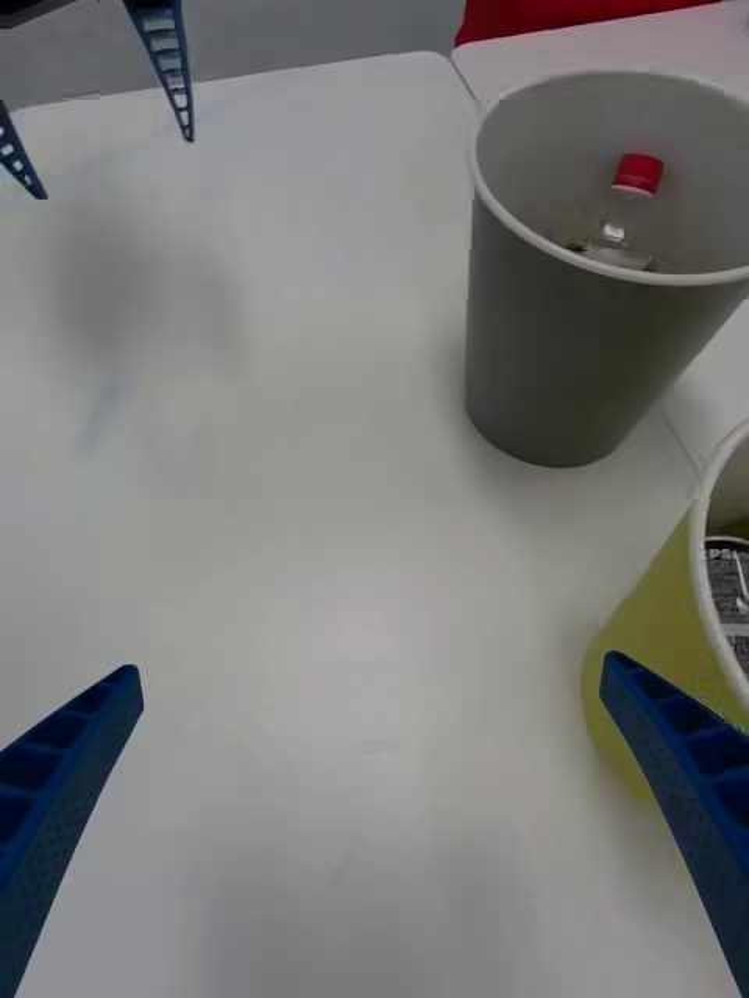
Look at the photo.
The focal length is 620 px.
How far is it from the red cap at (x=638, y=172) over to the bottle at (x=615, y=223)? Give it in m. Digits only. 0.04
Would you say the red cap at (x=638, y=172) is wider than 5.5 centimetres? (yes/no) No
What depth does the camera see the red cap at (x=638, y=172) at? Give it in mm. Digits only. 430
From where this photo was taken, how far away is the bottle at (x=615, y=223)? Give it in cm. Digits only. 43
